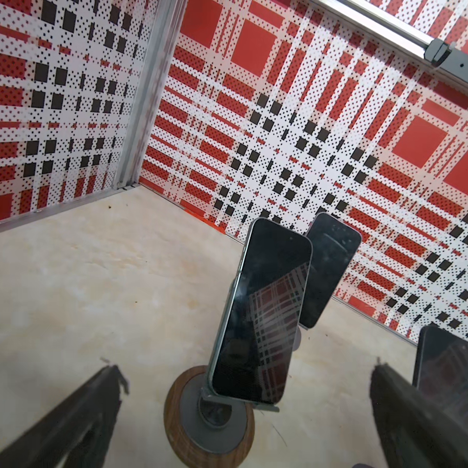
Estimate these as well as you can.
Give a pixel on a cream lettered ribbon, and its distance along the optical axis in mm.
The camera can't see the cream lettered ribbon from here.
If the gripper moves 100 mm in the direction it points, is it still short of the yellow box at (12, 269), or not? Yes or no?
I can't find the yellow box in this picture.
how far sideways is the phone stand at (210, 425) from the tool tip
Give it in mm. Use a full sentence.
Laterally, the phone stand at (210, 425) lies away from the gripper tips by 31 mm left.
